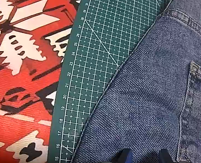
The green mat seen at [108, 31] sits 0.200 m from the camera.
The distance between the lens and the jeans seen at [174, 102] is 0.174 m.
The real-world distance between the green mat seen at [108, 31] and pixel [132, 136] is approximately 0.105 m.
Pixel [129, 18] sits 0.214 m from the camera.
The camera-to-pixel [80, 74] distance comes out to 0.177 m.
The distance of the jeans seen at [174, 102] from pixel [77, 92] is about 0.086 m.
